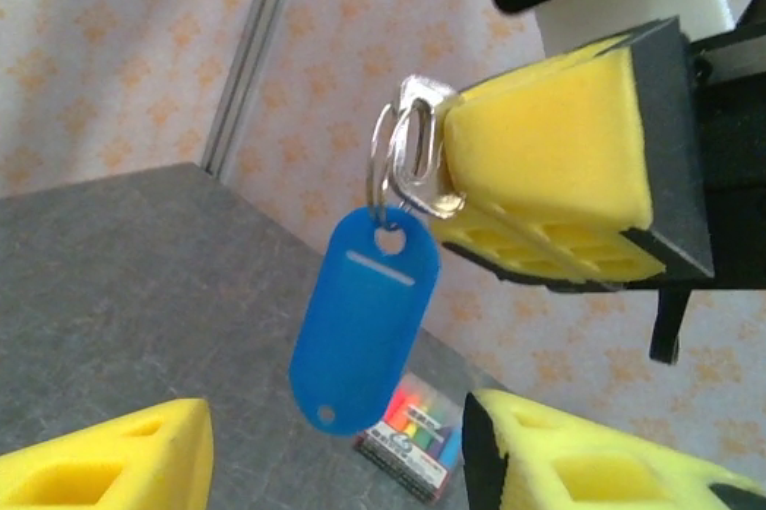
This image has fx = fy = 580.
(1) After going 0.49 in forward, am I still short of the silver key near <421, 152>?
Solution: yep
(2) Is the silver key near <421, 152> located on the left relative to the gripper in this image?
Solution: nope
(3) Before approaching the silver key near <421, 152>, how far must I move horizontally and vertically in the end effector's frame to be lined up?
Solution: right 0.6 in, up 1.4 in
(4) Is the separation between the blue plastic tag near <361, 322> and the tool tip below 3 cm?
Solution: yep
